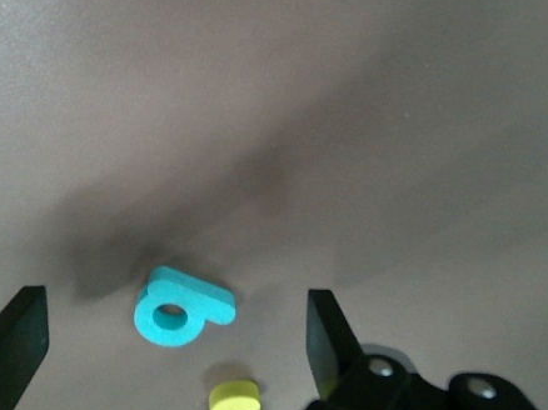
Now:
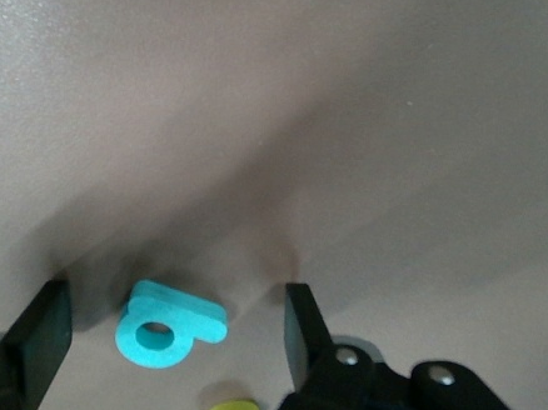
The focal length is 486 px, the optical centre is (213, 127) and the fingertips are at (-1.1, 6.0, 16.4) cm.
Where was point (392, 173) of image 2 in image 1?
[387, 172]
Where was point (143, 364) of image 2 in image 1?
[158, 342]
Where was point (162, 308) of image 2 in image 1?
[178, 292]
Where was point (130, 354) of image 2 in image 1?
[147, 333]
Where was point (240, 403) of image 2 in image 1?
[242, 382]
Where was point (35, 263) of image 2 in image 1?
[47, 248]
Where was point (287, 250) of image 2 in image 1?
[291, 242]
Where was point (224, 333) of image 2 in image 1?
[232, 316]
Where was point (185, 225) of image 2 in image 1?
[195, 215]
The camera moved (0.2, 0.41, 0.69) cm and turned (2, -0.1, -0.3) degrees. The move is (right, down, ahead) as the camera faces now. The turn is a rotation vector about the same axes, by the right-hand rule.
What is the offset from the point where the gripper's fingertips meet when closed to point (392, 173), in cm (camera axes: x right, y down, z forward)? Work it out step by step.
In image 1: (387, 172)
Lens distortion: small, but the point shifts too little to triangulate reliably
Depth ≈ 14.4 cm
Right of the camera = (x - centre x) × depth / focal length = (392 - 213) × 14.4 / 486 = 5.3 cm
Down from the camera = (y - centre y) × depth / focal length = (173 - 127) × 14.4 / 486 = 1.4 cm
From the fingertips = (right, down, depth) - fingertips = (5.3, 1.4, 14.4) - (-1.1, 6.0, 16.4) = (6.4, -4.6, -2.0) cm
If I closed now, would that point be between the fingertips? no
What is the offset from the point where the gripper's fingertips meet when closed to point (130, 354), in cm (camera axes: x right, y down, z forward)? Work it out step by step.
In image 1: (147, 333)
Lens distortion: small, but the point shifts too little to triangulate reliably
Depth ≈ 14.9 cm
Right of the camera = (x - centre x) × depth / focal length = (130 - 213) × 14.9 / 486 = -2.5 cm
Down from the camera = (y - centre y) × depth / focal length = (354 - 127) × 14.9 / 486 = 7.0 cm
From the fingertips = (right, down, depth) - fingertips = (-2.5, 7.0, 14.9) - (-1.1, 6.0, 16.4) = (-1.4, 1.0, -1.5) cm
If I closed now, would that point be between the fingertips? yes
